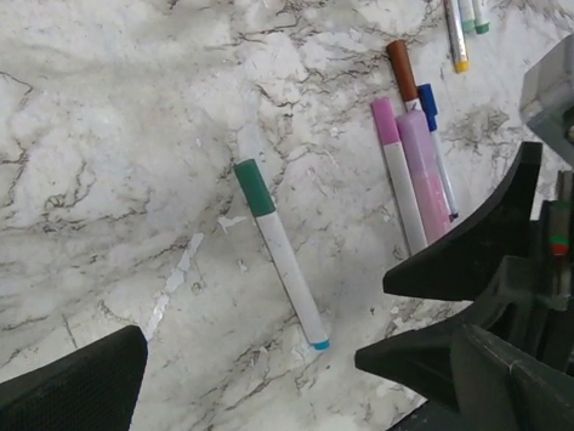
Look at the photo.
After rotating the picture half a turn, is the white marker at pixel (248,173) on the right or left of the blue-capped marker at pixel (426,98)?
right
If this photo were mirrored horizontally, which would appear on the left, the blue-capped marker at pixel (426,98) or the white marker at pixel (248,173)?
the blue-capped marker
